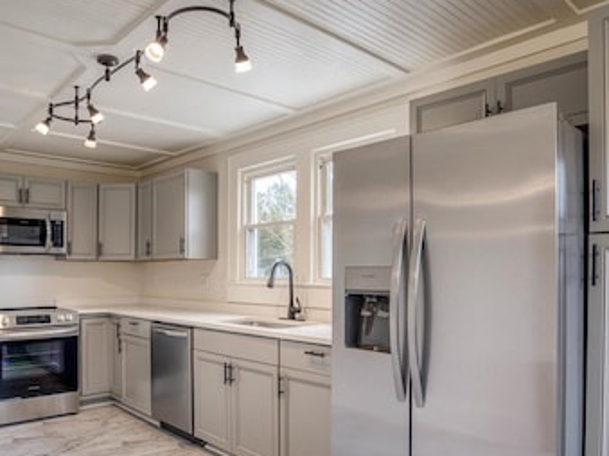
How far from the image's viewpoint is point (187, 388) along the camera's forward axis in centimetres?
370

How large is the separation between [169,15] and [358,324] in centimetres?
164

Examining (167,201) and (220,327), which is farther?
(167,201)

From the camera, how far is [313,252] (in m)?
3.85

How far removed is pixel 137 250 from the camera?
17.5 feet

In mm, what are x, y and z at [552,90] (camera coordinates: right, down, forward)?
(1035, -567, 2345)

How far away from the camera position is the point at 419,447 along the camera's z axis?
2030 millimetres

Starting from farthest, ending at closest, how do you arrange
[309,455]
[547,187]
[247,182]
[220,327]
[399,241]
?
[247,182] > [220,327] > [309,455] > [399,241] > [547,187]

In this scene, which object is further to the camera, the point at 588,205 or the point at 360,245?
the point at 360,245

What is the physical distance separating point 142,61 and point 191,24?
22.3 inches

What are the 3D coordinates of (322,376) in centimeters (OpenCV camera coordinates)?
(9, 80, 277)

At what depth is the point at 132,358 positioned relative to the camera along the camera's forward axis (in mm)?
4443

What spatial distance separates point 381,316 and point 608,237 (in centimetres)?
90

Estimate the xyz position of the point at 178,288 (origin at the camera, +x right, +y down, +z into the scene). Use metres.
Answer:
(-1.30, 0.63, 5.28)

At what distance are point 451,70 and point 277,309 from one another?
6.91 ft

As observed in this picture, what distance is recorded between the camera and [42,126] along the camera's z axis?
10.9 feet

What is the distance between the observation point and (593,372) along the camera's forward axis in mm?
1871

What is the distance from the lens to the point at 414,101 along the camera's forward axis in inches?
112

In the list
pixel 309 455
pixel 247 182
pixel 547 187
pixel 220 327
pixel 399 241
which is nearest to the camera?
pixel 547 187

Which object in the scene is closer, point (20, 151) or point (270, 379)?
point (270, 379)

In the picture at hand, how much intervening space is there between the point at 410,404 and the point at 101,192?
4218mm

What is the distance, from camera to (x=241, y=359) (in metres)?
3.26

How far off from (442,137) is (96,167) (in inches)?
176
